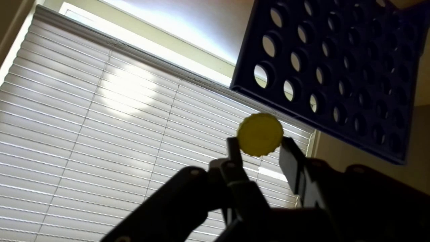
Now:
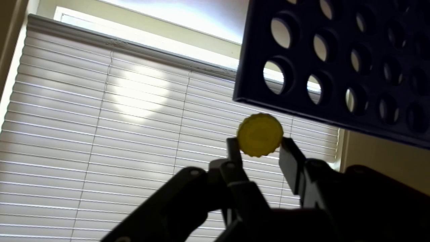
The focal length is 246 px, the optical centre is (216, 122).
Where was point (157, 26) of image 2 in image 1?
[155, 34]
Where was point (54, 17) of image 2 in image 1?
[60, 11]
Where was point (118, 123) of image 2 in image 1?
[106, 117]
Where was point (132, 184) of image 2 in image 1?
[111, 177]
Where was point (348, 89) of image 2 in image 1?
[313, 95]
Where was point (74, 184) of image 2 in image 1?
[54, 170]
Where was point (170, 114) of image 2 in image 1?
[157, 116]
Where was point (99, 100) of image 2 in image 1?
[92, 93]
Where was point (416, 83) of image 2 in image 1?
[361, 99]
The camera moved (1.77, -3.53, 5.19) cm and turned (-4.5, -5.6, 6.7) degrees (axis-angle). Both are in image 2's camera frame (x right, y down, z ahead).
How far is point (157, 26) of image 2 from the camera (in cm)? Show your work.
Match in image 1: (155, 34)
Lens distortion: small
With the camera's turn undone = (155, 34) rotated by (4.5, 5.6, -6.7) degrees = (168, 20)
Parallax in x = 168 − 157 = 11 px
Pixels from centre = 168 − 216 = -48 px
Depth = (focal length × move right − pixels from centre × move ahead) ÷ parallax = (246 × 1.77 − (-48) × 5.19) ÷ 11 = (435.42 − (-249.12)) ÷ 11 = 684.54 ÷ 11 = 62.2 cm
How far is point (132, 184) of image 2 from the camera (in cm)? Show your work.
Match in image 1: (111, 177)
Lens distortion: small
With the camera's turn undone = (111, 177) rotated by (4.5, 5.6, -6.7) degrees = (145, 165)
Parallax in y = 165 − 184 = -19 px
Pixels from centre = 165 − 122 = 43 px
Depth = (focal length × move down − pixels from centre × move ahead) ÷ parallax = (246 × (-3.53) − 43 × 5.19) ÷ (-19) = (-868.38 − 223.17) ÷ (-19) = -1091.55 ÷ (-19) = 57.4 cm
